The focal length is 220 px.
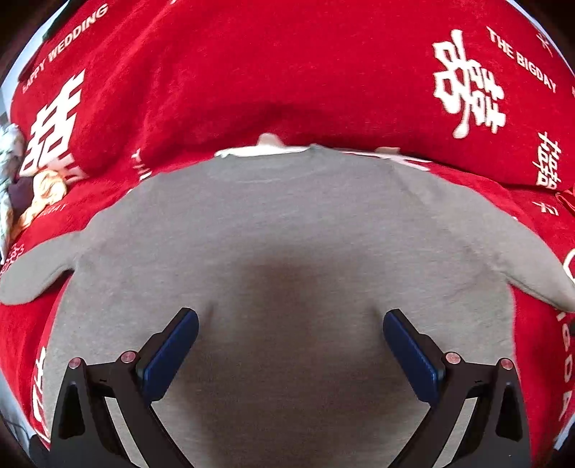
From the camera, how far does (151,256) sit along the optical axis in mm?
161

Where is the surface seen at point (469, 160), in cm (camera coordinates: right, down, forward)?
(31.3, -14.8, 26.9)

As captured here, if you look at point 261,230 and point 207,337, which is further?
point 261,230

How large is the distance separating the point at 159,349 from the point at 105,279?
127 mm

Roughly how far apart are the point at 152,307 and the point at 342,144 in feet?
1.008

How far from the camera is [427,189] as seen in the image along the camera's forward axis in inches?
8.65

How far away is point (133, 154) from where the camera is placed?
304 millimetres

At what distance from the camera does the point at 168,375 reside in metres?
0.070

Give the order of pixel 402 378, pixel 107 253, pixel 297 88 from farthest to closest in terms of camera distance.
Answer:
pixel 297 88 → pixel 107 253 → pixel 402 378

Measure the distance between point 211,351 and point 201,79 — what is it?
32.0cm

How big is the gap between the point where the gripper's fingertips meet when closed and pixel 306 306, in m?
0.011

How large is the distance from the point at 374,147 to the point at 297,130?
12.0cm

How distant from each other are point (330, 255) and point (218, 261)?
0.271 feet

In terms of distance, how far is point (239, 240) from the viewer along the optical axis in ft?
0.565

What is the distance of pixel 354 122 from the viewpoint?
256 millimetres

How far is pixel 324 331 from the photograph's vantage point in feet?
0.388

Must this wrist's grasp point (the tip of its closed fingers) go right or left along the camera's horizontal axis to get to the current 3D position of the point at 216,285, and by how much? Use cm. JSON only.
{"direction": "left", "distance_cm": 4.9}

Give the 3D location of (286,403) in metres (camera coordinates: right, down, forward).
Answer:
(-0.001, 0.076, 0.088)

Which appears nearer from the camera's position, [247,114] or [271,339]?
[271,339]

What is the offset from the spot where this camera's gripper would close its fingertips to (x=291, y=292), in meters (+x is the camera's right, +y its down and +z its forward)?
(0.001, -0.005, 0.009)

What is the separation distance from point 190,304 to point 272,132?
0.262 m

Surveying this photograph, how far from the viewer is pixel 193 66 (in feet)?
0.702

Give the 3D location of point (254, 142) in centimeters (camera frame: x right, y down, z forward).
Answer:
(-5.4, -15.8, 31.2)

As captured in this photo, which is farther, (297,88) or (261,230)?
(297,88)

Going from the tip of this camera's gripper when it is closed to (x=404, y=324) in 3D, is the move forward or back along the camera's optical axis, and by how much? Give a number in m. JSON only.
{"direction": "back", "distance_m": 0.047}

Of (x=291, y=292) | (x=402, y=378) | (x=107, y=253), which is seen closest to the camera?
(x=402, y=378)

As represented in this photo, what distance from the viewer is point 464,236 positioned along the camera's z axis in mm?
158
